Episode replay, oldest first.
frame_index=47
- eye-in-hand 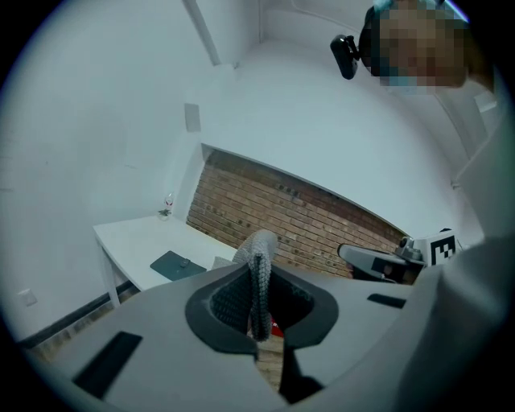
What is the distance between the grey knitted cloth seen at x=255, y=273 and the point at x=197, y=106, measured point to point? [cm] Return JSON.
{"estimate_cm": 106.0}
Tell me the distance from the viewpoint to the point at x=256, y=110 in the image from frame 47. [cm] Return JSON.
{"estimate_cm": 83.4}
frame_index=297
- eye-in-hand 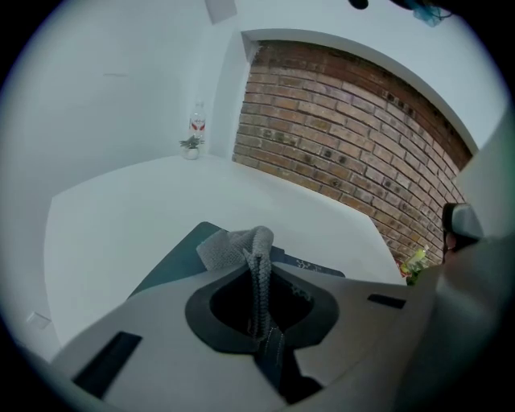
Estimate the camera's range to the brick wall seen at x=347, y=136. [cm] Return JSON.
{"estimate_cm": 45.3}
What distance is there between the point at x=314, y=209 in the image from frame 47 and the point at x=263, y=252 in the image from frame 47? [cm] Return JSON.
{"estimate_cm": 103.9}
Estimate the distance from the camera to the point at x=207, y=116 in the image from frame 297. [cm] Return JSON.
{"estimate_cm": 45.2}
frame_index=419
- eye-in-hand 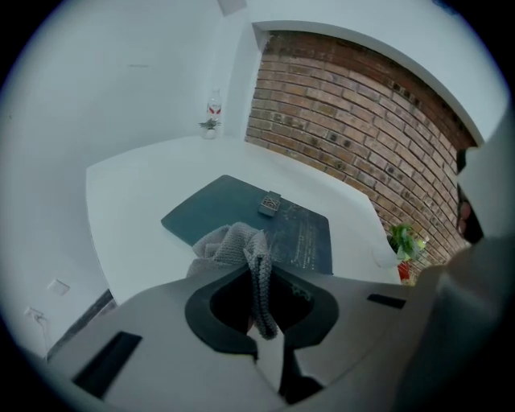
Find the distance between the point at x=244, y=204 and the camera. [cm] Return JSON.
{"estimate_cm": 17.8}
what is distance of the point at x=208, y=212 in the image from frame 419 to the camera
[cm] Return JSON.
{"estimate_cm": 15.1}
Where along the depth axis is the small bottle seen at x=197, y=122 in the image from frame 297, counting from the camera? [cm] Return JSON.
{"estimate_cm": 39.2}
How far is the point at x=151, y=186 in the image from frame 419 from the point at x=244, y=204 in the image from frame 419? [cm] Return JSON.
{"estimate_cm": 17.8}
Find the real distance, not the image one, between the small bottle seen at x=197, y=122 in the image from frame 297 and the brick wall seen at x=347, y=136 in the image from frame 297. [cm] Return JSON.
{"estimate_cm": 66.6}
